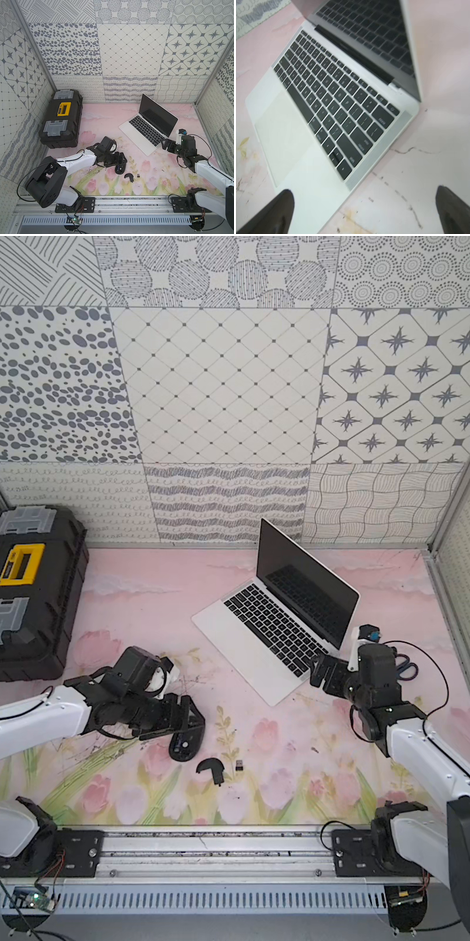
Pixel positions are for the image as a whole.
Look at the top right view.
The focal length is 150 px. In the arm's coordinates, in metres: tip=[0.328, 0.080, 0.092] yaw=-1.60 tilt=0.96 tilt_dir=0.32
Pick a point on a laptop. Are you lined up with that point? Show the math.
Laptop: pixel (326, 108)
Where the gripper would land if it went straight down: (397, 192)
Offset right in the picture ~ -0.095 m
Offset up in the picture ~ 0.101 m
Picture right, in the arm's axes = (cos(yaw), sin(yaw)) = (cos(-1.60), sin(-1.60)) = (-0.029, -1.000)
Picture up, in the arm's axes = (-sin(yaw), cos(yaw)) = (1.000, -0.029)
Move = offset right * picture right + offset up * picture up = -0.095 * (-0.029, -1.000) + 0.101 * (1.000, -0.029) = (0.104, 0.092) m
Goal = tip + move = (0.328, 0.080) + (0.104, 0.092) = (0.432, 0.172) m
Distance to move = sqrt(0.104**2 + 0.092**2) = 0.139 m
Lined up (within 0.02 m)? 0.139 >= 0.02, so no
